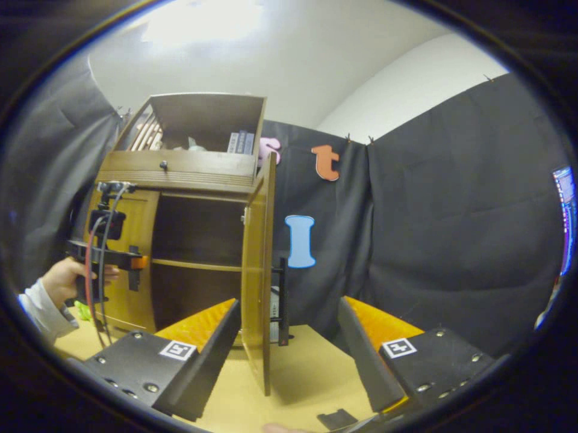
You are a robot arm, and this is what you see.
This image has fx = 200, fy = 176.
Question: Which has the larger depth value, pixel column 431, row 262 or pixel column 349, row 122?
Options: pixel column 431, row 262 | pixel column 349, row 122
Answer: pixel column 349, row 122

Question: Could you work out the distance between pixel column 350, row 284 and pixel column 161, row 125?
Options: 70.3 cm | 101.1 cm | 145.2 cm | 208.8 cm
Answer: 145.2 cm

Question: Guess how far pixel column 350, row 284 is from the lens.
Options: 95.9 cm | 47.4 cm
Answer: 95.9 cm

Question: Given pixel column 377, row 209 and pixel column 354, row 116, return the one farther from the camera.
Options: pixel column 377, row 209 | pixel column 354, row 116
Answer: pixel column 354, row 116

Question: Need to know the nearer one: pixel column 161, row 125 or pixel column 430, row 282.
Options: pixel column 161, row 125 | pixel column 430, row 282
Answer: pixel column 430, row 282

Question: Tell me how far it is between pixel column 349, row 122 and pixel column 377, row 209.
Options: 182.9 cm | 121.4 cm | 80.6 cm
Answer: 121.4 cm

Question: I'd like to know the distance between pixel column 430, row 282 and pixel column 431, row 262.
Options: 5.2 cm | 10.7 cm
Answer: 10.7 cm

